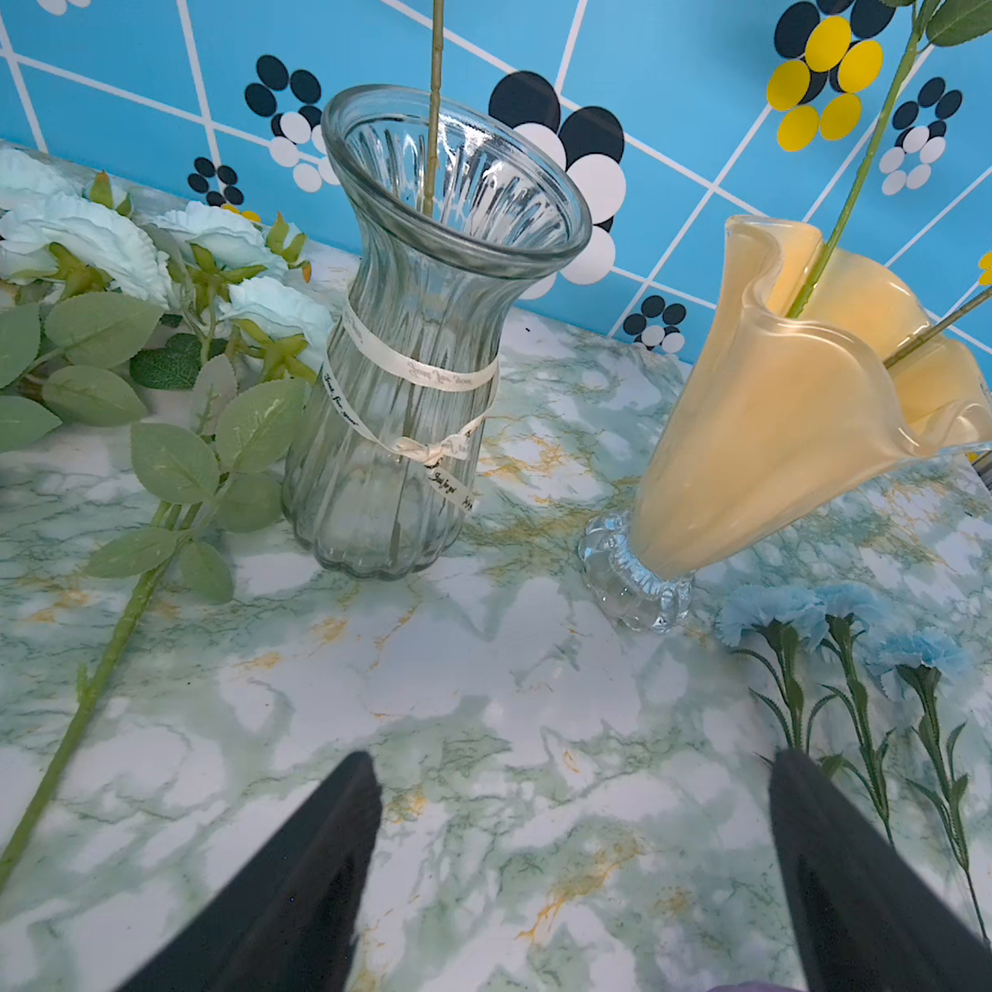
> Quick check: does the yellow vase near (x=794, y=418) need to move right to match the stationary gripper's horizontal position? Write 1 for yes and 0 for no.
0
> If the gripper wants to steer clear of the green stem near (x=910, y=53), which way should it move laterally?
left
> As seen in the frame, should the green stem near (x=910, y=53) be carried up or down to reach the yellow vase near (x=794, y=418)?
down
